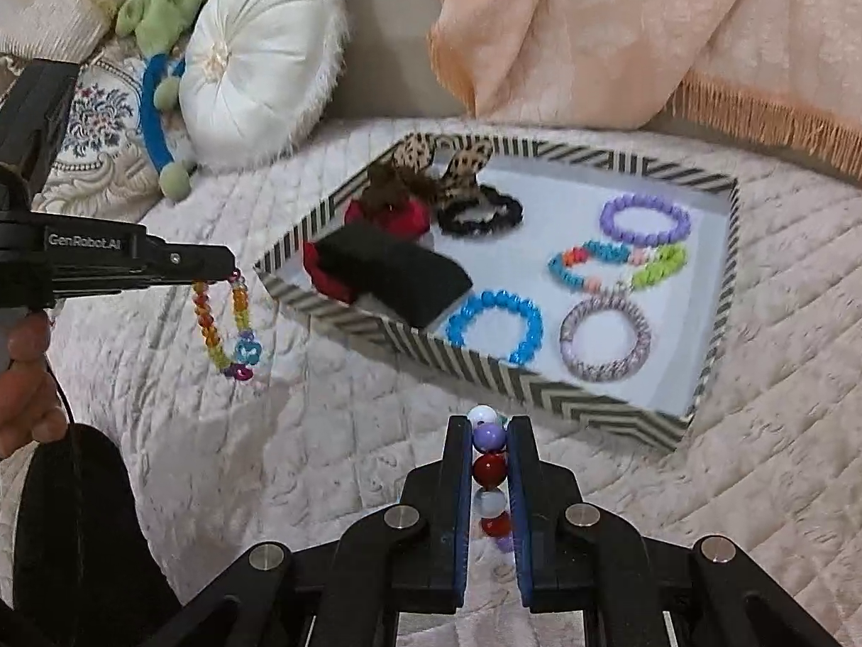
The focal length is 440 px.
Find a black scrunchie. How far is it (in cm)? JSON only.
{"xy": [509, 211], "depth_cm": 34.6}
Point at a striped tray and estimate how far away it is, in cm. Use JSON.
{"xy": [658, 425], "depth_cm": 18.6}
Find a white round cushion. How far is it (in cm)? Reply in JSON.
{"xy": [264, 47], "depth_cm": 47.4}
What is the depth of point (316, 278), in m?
0.32
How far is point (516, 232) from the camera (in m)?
0.34
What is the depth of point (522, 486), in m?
0.09
